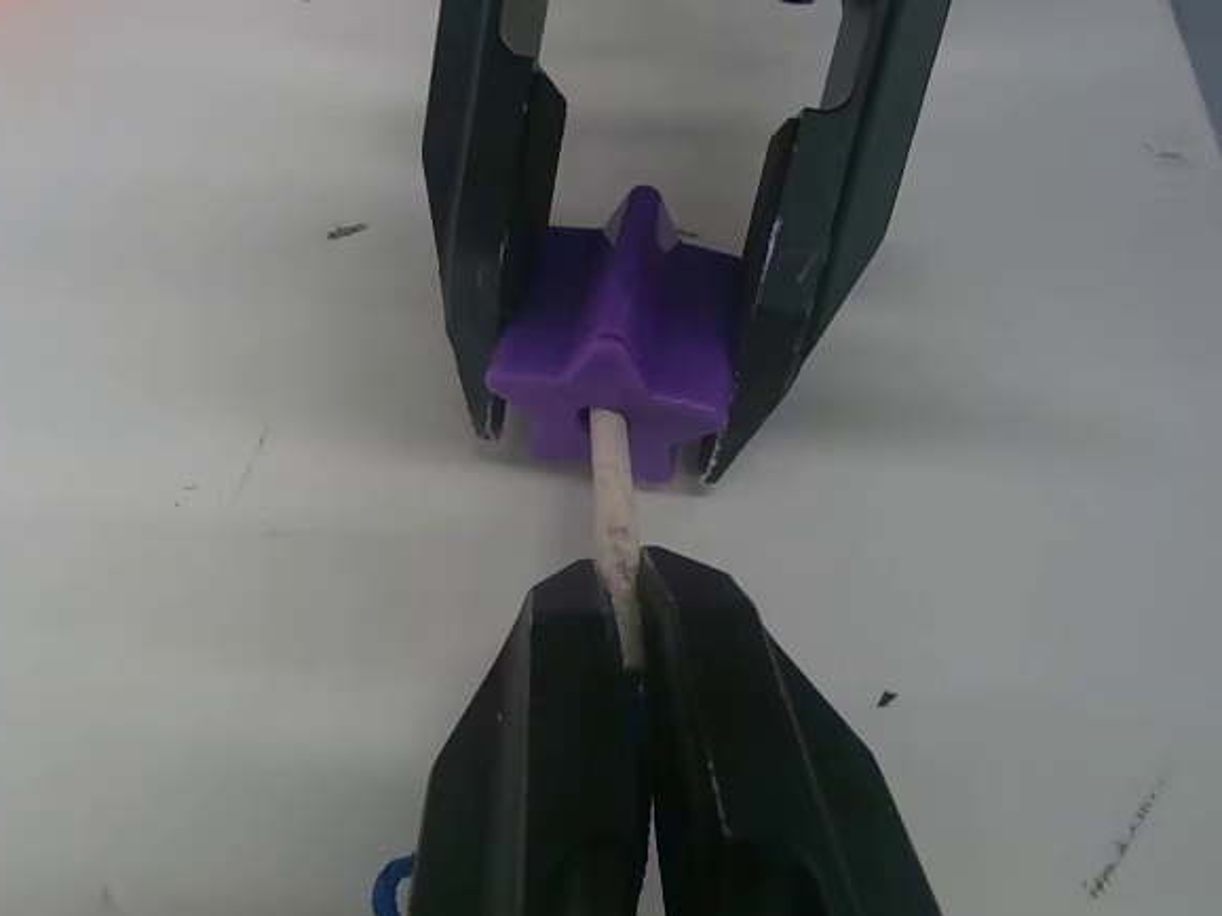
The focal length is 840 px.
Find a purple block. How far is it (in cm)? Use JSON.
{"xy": [621, 349], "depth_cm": 10.6}
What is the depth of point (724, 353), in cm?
11.3
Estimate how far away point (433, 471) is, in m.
0.13
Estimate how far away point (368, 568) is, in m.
0.12
